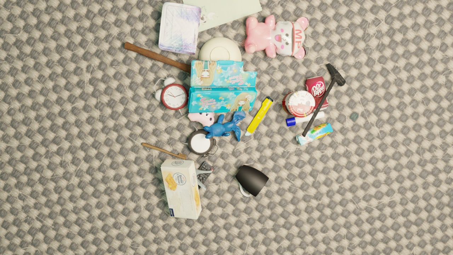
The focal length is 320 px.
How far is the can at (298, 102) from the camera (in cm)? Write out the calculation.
Opposite edges: (282, 103), (315, 103)
Real size across the view ≈ 11.3 cm
Apparent size = 315 - 282 = 33 px
Distance = focal length * real size / apparent size = 320 * 11.3 / 33 = 109.6 cm
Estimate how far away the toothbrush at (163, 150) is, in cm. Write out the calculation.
Opposite edges: (141, 142), (186, 157)
Real size across the view ≈ 17.0 cm
Apparent size = sqrt((186 - 141)^2 + (157 - 142)^2) = 47 px
Distance = focal length * real size / apparent size = 320 * 17.0 / 47 = 115.7 cm
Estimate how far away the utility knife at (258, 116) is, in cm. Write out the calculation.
Opposite edges: (269, 97), (246, 136)
Real size across the view ≈ 16.1 cm
Apparent size = sqrt((269 - 246)^2 + (136 - 97)^2) = 45 px
Distance = focal length * real size / apparent size = 320 * 16.1 / 45 = 114.5 cm
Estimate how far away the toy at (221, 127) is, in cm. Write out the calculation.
Opposite edges: (203, 129), (240, 129)
Real size across the view ≈ 12.8 cm
Apparent size = 240 - 203 = 37 px
Distance = focal length * real size / apparent size = 320 * 12.8 / 37 = 110.7 cm
